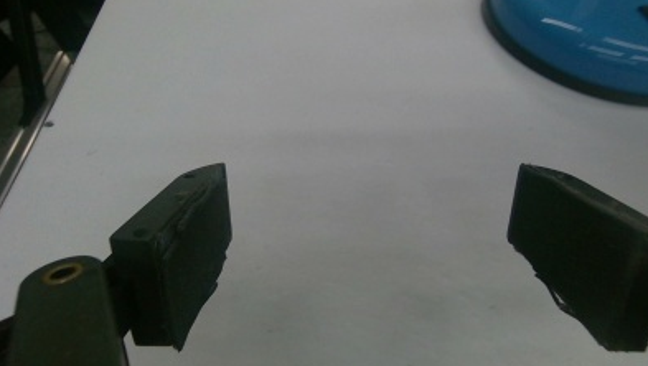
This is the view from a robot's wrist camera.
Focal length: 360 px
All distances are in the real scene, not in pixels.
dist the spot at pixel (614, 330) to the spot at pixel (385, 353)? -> 2.7 inches
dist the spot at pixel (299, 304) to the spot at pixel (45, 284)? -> 3.2 inches
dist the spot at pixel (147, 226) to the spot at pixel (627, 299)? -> 3.5 inches
